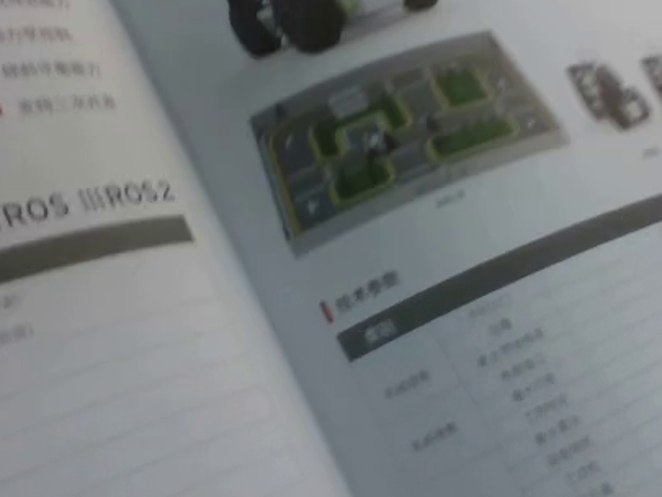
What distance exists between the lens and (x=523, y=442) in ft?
0.801

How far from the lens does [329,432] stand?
24.7cm

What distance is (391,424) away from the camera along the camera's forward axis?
244 millimetres

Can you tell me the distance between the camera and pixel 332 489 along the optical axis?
0.242m

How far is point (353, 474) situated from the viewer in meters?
0.243

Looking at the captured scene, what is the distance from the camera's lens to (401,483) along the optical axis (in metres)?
0.240

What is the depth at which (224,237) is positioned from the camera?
0.861 feet

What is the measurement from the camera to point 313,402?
0.816 feet
